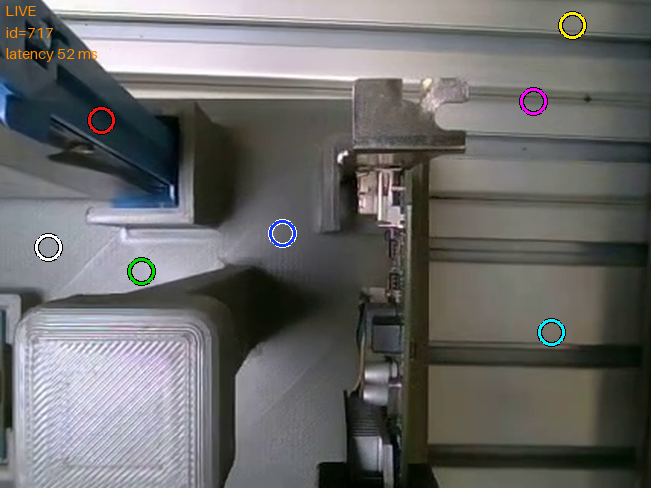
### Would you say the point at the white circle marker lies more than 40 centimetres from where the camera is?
No.

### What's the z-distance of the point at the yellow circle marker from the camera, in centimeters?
In camera coordinates, the point at the yellow circle marker has a depth of 22.1 centimetres.

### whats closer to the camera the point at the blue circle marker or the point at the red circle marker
The point at the blue circle marker and the point at the red circle marker differ in depth, and the closer of them is the point at the red circle marker.

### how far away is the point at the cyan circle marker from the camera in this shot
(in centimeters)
Measured from the camera, the point at the cyan circle marker is 22.2 centimetres away.

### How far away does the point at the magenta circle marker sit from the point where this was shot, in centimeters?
From the viewpoint of this photo, the point at the magenta circle marker is 22.2 centimetres away.

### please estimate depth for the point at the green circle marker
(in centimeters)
The image puts the point at the green circle marker at a depth of 21.3 centimetres.

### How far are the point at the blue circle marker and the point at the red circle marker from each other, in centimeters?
A straight line from the point at the blue circle marker to the point at the red circle marker would be 10.2 centimetres long.

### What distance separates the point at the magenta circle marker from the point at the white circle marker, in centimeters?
A string stretched from the point at the magenta circle marker to the point at the white circle marker would measure 18.4 centimetres.

